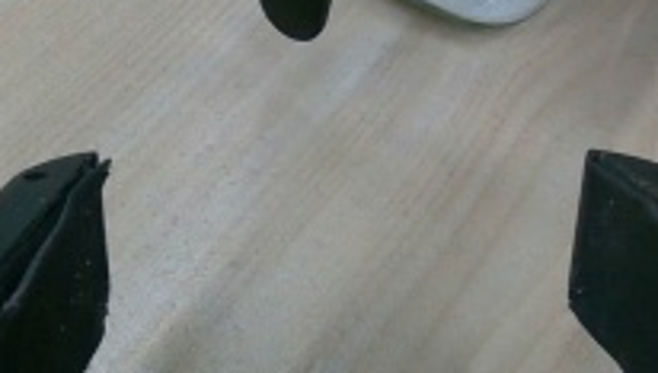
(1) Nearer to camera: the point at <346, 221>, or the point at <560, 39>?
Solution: The point at <346, 221>.
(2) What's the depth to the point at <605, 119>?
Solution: ~15.6 cm.
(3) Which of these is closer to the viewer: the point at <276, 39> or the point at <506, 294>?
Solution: The point at <506, 294>.
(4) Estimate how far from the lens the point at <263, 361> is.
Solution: ~12.7 cm.
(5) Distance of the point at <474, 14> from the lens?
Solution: ~16.5 cm.
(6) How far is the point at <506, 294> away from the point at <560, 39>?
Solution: ~6.6 cm.
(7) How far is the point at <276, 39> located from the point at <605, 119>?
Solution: ~7.6 cm.
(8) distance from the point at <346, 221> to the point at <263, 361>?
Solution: ~3.2 cm.
